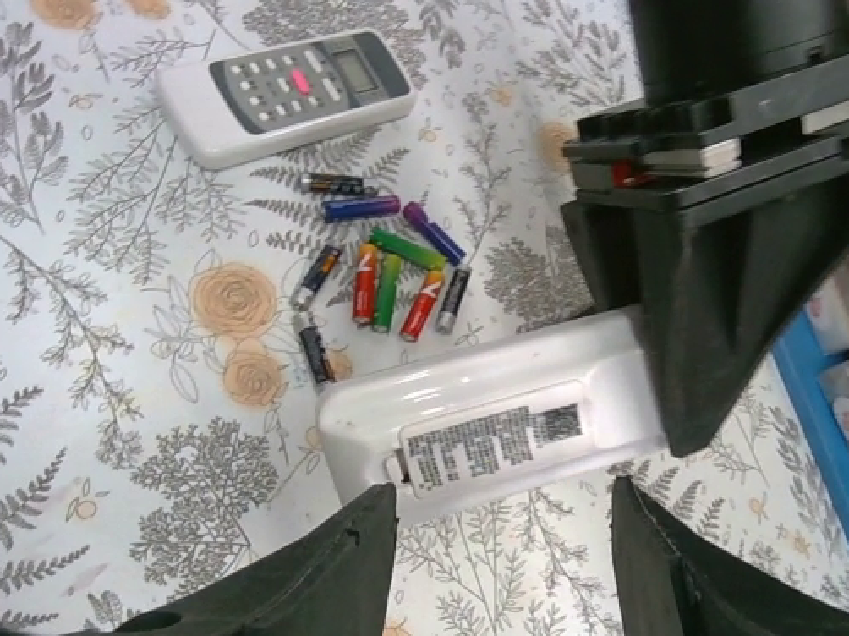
distance left right from fingers to the white remote? Report lengths in m. Just the number. Use signs: + is right. Answer: -0.136
Along the direction of approach, how far does the white remote lie ahead of the tips? Report lengths in m. Just the number. Answer: 0.255
